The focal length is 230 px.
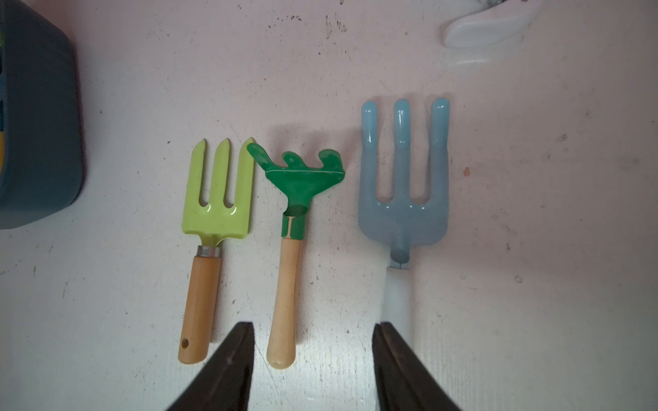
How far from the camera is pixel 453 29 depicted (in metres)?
0.168

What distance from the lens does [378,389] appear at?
0.301ft

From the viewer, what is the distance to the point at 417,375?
66 millimetres

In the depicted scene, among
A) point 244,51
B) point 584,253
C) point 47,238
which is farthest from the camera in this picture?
point 47,238

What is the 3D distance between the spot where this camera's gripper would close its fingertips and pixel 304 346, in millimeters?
112

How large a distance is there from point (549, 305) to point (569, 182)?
0.081 metres

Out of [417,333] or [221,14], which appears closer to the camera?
[417,333]

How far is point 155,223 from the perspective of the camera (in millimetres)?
236

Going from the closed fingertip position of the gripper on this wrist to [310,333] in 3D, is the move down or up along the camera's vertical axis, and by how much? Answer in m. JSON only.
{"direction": "down", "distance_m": 0.048}

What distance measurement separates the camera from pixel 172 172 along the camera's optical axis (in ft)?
0.781

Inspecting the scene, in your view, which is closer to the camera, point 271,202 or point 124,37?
point 271,202

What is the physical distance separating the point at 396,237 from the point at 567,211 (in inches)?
4.56

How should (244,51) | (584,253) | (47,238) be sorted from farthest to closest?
(47,238)
(244,51)
(584,253)

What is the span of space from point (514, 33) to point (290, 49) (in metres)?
0.182

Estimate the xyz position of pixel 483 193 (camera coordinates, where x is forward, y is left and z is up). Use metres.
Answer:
(0.171, -0.122, 0.008)

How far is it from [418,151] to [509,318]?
127 millimetres

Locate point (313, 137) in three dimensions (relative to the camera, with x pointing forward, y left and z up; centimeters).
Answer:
(20.7, 0.6, 5.7)

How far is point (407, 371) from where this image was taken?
0.221ft

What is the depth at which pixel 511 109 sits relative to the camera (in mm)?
173

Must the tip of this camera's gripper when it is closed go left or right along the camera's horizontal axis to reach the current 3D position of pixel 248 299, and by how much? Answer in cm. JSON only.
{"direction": "left", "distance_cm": 6.4}

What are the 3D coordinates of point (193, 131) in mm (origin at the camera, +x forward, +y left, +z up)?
(238, 130, 71)

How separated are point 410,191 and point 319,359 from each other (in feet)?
0.478

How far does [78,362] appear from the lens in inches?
9.49

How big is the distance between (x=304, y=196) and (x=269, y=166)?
38mm

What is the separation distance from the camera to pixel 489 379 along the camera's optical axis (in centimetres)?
15.9

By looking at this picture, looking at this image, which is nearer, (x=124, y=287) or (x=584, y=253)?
(x=584, y=253)

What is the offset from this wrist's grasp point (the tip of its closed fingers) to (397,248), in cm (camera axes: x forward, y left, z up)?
(7.2, -5.6, 2.1)
